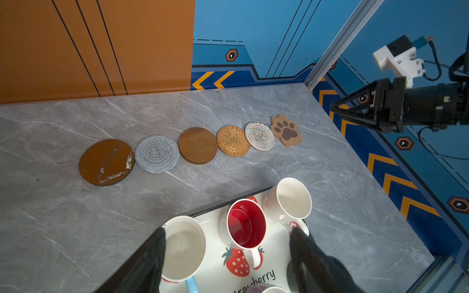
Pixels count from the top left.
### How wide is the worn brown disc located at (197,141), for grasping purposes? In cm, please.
10.8 centimeters

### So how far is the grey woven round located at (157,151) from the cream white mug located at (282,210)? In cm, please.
32.8 centimeters

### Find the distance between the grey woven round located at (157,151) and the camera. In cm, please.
43.0 centimeters

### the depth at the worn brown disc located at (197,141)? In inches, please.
18.6 inches

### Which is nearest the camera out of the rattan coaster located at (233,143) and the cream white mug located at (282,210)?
The cream white mug

